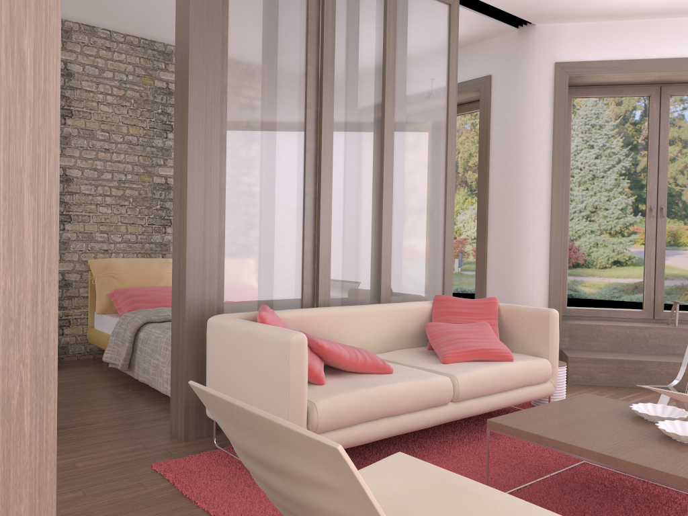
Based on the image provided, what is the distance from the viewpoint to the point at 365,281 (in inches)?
173

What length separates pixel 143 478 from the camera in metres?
2.90

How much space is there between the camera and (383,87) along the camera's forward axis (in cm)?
440

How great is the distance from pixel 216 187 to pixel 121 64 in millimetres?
3222

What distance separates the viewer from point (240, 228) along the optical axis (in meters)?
3.77

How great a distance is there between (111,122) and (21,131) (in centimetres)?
594

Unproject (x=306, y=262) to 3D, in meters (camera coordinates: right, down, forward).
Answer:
(-0.26, 0.03, 4.09)

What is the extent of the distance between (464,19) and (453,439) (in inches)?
149

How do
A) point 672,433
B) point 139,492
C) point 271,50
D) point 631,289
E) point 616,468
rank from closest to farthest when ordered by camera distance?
1. point 616,468
2. point 672,433
3. point 139,492
4. point 271,50
5. point 631,289

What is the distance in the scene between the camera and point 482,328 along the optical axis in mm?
4059

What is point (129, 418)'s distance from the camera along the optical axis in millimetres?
3895

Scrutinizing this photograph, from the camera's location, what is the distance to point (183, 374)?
3456 mm

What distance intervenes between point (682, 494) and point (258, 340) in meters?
2.14

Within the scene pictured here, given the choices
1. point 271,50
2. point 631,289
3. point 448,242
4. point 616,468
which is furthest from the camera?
point 631,289

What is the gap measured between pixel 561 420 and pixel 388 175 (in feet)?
7.53

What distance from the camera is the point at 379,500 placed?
1961mm

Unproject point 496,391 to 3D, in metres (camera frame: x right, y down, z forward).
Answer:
(0.93, 0.81, 3.62)

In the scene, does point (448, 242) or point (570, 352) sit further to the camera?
point (570, 352)

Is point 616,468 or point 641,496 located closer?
point 616,468

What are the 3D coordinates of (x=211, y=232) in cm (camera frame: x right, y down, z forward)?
(-78, -15, 352)

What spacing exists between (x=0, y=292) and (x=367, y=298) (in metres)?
3.96

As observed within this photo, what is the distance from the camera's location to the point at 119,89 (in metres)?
5.96
